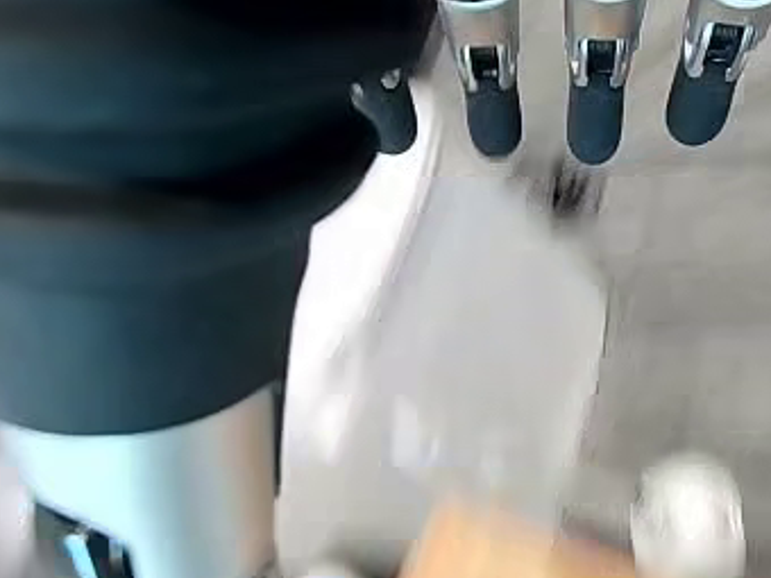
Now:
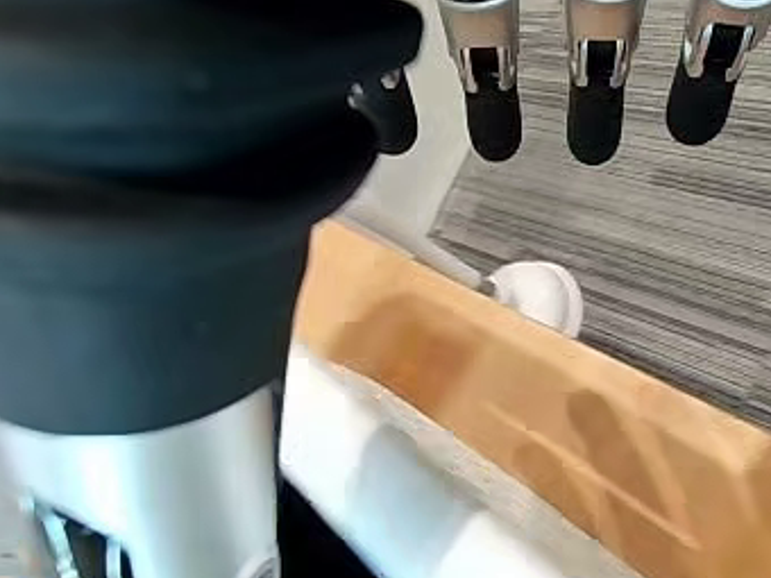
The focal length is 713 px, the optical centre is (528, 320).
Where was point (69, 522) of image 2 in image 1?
on the gripper
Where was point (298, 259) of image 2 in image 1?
on the gripper
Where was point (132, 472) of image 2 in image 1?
on the gripper
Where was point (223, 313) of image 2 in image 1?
on the gripper
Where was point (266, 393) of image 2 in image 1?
on the gripper
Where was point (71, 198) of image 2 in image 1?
on the gripper
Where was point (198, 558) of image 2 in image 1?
on the gripper
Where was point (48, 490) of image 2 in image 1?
on the gripper
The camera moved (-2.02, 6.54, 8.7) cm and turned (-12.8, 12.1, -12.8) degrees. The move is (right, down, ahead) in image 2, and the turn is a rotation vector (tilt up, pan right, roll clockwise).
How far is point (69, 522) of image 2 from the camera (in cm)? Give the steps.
In image 1: it moves with the camera, so can't triangulate
Estimated depth ≈ 6.1 cm
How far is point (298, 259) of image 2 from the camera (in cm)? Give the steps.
In image 1: it moves with the camera, so can't triangulate
Estimated depth ≈ 5.8 cm
